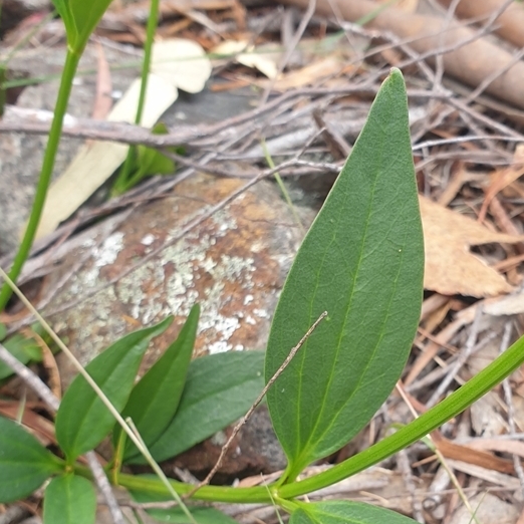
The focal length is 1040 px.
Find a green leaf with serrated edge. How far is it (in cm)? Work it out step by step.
Position in the image: (352, 293)
Edge pixels: (298, 471), (401, 76)
Size in pixels = √((401 − 298)² + (471 − 76)²) = 408 px
True size ≈ 7.9 cm
Depth = focal length × true size ÷ size in pixels = 1040 × 7.9 ÷ 408 = 20.1 cm
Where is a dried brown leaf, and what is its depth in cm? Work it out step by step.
Position in the image: (457, 253)
Edge pixels: (420, 195), (486, 296)
Size in pixels = √((486 − 420)² + (296 − 195)²) = 121 px
True size ≈ 3.3 cm
Depth = focal length × true size ÷ size in pixels = 1040 × 3.3 ÷ 121 = 28.4 cm
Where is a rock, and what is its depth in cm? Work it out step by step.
Position in the image: (184, 279)
Edge pixels: (142, 205), (284, 464)
Size in pixels = √((284 − 142)² + (464 − 205)²) = 295 px
True size ≈ 7.7 cm
Depth = focal length × true size ÷ size in pixels = 1040 × 7.7 ÷ 295 = 27.1 cm
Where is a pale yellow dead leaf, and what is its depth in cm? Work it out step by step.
Position in the image: (108, 154)
Edge pixels: (36, 234), (197, 45)
Size in pixels = √((197 − 36)² + (234 − 45)²) = 248 px
True size ≈ 7.4 cm
Depth = focal length × true size ÷ size in pixels = 1040 × 7.4 ÷ 248 = 31.0 cm
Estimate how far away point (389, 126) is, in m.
0.192
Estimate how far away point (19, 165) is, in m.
0.300
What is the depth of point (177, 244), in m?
0.275
